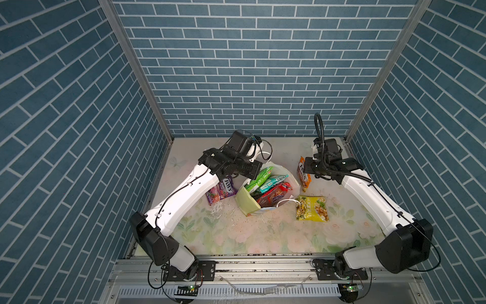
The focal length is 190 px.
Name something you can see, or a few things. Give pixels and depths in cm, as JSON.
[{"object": "aluminium base rail", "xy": [286, 279], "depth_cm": 74.6}]
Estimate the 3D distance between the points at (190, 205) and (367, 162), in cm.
102.2
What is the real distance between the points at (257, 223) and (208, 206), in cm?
25.6
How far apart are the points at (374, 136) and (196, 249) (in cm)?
106.7
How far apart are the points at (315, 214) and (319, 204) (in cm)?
6.9
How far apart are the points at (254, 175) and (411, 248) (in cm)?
43.1
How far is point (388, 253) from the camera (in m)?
0.442
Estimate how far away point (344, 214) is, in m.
0.916
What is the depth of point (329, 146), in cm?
61.9
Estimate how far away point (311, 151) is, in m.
1.184
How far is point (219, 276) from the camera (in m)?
0.744
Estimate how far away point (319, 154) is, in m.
0.656
